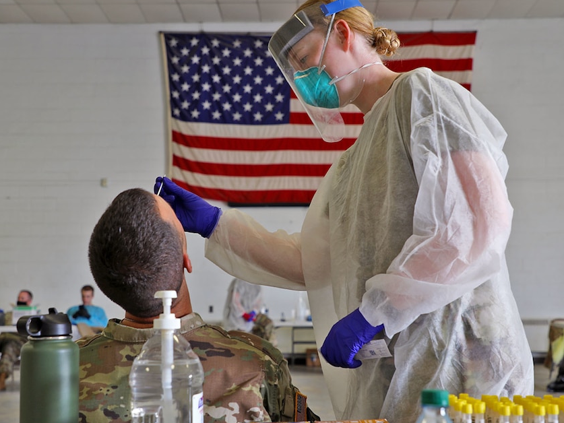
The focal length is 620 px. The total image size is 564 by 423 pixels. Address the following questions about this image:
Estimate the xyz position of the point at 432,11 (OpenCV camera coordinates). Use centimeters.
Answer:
(192, -254, 793)

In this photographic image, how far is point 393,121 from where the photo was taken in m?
1.34

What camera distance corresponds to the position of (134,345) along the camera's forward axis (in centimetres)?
127

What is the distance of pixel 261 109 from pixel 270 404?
6795mm

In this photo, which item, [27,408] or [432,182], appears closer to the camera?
[27,408]

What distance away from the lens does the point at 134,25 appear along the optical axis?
827cm

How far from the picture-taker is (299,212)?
807 cm

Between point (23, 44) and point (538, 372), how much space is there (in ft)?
25.0

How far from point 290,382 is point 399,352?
302 millimetres

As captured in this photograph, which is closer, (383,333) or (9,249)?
(383,333)

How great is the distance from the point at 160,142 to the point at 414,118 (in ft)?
23.5

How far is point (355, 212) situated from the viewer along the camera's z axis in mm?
1392

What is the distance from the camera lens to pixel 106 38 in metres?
8.26

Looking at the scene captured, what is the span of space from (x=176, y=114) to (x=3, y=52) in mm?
2472

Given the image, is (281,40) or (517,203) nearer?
(281,40)

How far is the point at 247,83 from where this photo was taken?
7923 mm

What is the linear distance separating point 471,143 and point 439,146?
6 cm

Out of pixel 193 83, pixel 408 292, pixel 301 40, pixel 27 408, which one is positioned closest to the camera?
pixel 27 408

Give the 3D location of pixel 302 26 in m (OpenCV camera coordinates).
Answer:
(0.05, -0.46, 1.57)

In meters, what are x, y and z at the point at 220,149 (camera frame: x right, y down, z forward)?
(-0.77, -0.77, 7.87)

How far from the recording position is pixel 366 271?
4.38ft

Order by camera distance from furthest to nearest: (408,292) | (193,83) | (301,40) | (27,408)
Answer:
(193,83) → (301,40) → (408,292) → (27,408)

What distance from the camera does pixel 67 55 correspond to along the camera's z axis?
8249 mm
